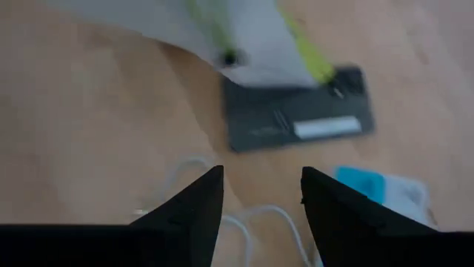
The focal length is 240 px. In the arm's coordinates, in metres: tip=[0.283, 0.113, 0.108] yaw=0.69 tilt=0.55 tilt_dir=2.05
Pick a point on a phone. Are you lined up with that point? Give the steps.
Phone: pixel (297, 118)
Spot straight below the gripper: (233, 176)
Offset right in the picture ~ 0.059 m
Offset up in the picture ~ 0.055 m
Picture right, in the arm's axes = (cos(yaw), sin(yaw)) = (cos(0.69), sin(0.69)) = (0.771, 0.637)
Picture up, in the arm's axes = (-sin(yaw), cos(yaw)) = (-0.637, 0.771)
Move = offset right * picture right + offset up * picture up = 0.059 * (0.771, 0.637) + 0.055 * (-0.637, 0.771) = (0.010, 0.080) m
New position = tip + move = (0.283, 0.113) + (0.010, 0.080) = (0.293, 0.193) m
Length of the move = sqrt(0.010**2 + 0.080**2) = 0.081 m
Lined up (within 0.02 m)? 0.081 >= 0.02, so no
